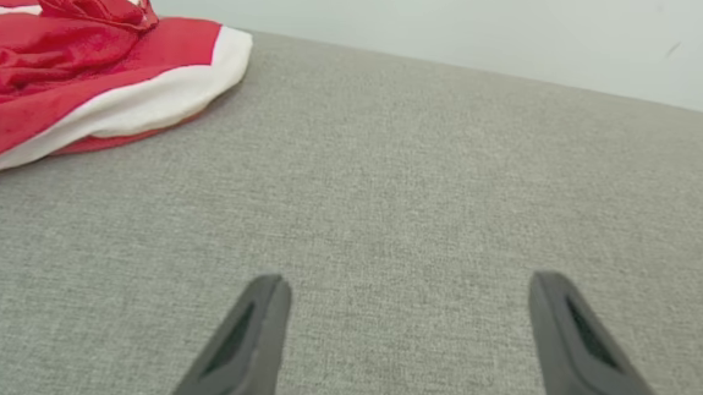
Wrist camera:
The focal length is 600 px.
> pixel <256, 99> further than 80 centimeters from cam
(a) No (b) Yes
(a) No
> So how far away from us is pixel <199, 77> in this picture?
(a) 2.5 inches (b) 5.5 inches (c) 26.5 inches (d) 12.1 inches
(d) 12.1 inches
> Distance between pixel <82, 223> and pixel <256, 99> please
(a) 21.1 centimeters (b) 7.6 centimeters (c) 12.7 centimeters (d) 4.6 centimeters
(c) 12.7 centimeters
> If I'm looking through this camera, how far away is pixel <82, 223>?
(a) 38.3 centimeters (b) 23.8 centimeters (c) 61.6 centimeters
(b) 23.8 centimeters
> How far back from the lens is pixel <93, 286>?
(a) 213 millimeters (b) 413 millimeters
(a) 213 millimeters
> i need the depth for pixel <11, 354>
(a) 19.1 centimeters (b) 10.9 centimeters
(a) 19.1 centimeters
